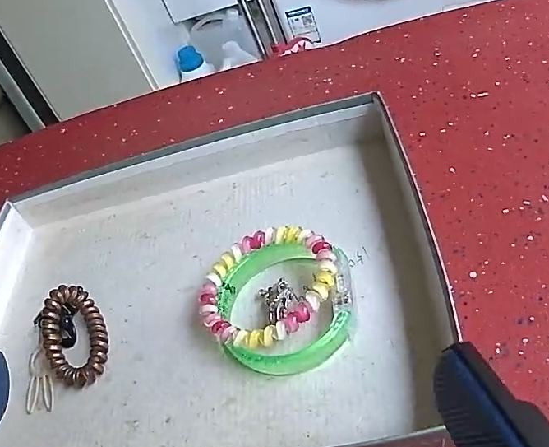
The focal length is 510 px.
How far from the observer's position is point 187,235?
1.050 ft

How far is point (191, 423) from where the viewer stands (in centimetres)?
23.2

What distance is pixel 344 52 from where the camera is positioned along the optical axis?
418mm

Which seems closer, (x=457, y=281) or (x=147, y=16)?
(x=457, y=281)

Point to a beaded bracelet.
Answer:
(266, 273)

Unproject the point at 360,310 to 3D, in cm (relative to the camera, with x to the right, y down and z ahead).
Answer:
(4.3, 4.3, 24.7)

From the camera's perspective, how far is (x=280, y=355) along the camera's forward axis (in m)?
0.227

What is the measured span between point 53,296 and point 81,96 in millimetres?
877

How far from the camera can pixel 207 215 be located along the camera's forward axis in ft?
1.073

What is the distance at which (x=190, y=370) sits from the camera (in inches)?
9.94

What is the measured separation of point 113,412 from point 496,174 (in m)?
0.255

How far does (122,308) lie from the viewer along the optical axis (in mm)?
293

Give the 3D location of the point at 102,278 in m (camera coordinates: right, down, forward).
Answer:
(-0.112, 0.037, 0.317)

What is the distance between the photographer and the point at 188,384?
24.7 centimetres

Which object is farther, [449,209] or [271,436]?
[449,209]

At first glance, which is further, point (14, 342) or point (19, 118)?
point (19, 118)

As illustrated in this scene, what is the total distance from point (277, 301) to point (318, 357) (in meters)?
0.036

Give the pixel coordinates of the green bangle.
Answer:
(283,343)

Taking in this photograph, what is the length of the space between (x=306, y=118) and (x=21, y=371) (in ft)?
0.804
